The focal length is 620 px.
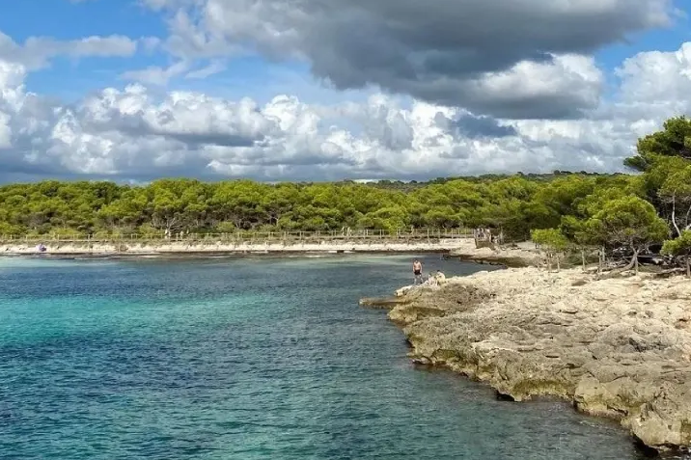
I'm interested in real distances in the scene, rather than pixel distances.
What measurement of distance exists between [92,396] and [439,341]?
1502cm

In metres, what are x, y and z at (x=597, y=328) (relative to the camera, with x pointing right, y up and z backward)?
(10.69, -4.17, -26.01)

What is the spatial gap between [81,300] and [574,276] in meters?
40.1

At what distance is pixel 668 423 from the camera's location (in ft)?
58.0

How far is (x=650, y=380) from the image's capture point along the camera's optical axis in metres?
20.1

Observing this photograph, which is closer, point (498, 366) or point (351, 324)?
point (498, 366)

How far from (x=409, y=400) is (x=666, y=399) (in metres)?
8.70

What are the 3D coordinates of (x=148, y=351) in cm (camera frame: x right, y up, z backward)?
(-1028, -634, -3251)

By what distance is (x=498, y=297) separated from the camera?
37709 millimetres

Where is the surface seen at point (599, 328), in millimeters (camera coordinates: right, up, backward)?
(10744, -4161, -25942)

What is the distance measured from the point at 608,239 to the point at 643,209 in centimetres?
301

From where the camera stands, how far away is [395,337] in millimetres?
34790

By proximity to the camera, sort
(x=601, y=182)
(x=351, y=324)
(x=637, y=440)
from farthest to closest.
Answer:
(x=601, y=182)
(x=351, y=324)
(x=637, y=440)

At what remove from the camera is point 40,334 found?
37851 millimetres

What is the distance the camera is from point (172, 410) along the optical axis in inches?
885

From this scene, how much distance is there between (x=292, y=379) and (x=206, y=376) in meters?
3.91

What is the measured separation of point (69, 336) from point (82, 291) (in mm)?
24395

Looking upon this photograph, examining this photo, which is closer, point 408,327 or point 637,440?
point 637,440

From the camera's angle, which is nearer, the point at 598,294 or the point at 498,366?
the point at 498,366

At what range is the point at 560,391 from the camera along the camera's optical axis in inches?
877

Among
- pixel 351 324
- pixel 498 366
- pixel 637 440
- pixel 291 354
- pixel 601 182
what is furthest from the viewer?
pixel 601 182

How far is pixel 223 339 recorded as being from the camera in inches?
1405

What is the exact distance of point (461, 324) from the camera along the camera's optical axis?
3124cm
